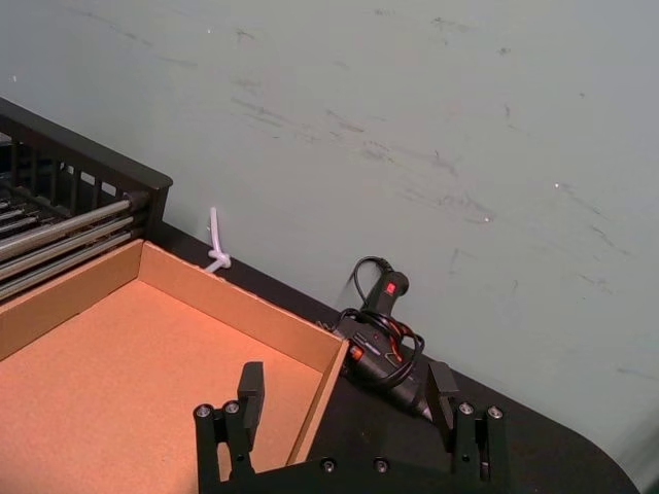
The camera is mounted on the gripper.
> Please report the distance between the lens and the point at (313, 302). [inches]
16.9 in
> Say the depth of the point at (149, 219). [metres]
0.344 m
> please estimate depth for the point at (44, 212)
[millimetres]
374 mm
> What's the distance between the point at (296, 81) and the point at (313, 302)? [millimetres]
218 mm
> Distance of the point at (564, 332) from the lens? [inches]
14.9 in
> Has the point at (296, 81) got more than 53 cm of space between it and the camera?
no
